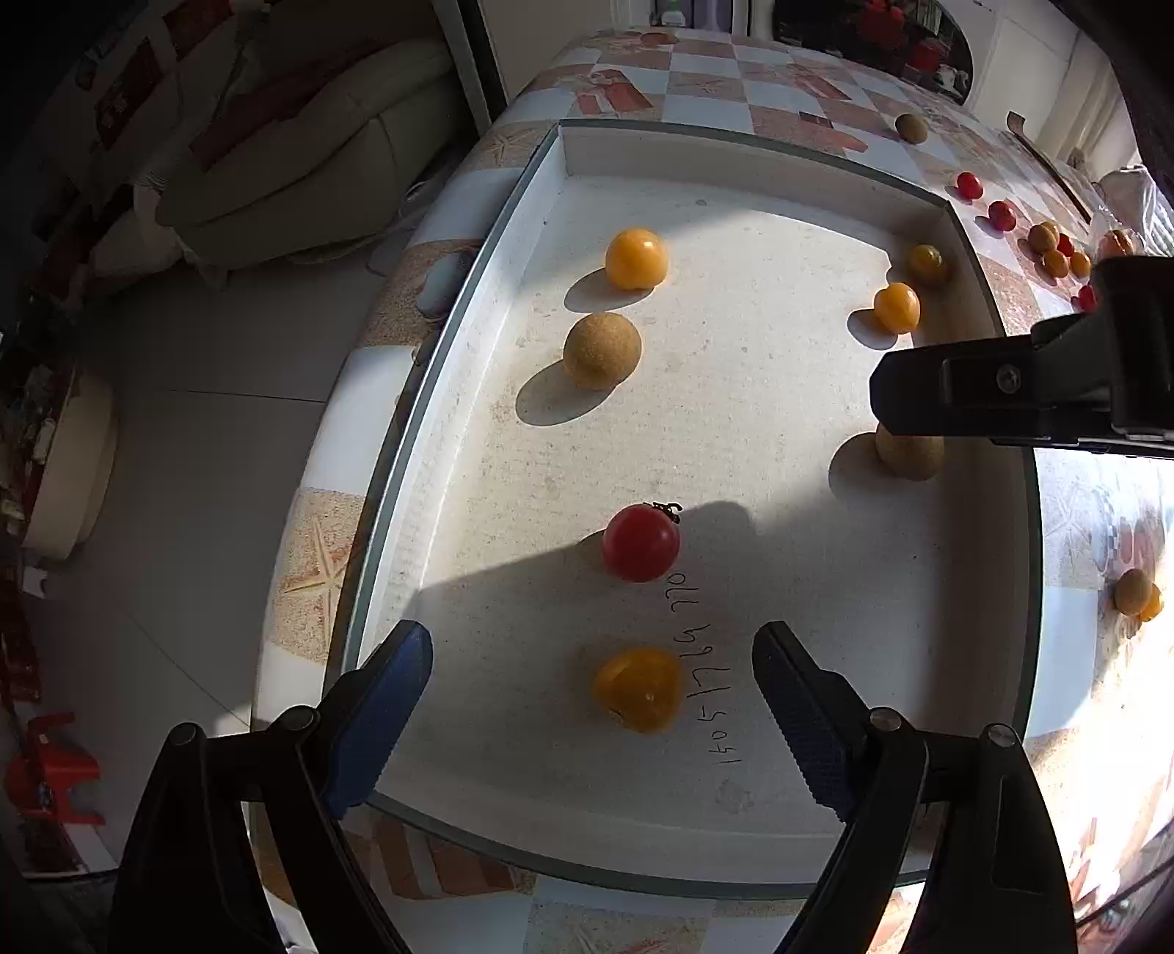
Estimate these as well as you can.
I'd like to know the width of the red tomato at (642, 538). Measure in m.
Somewhere near 0.022 m.

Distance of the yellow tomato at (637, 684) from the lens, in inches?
The depth is 4.3 in.

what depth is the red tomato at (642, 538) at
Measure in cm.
Close to 12.2 cm.

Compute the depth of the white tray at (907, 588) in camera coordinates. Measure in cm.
The depth is 12.6 cm.

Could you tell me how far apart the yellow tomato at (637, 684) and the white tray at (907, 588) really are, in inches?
Around 3.9 in.

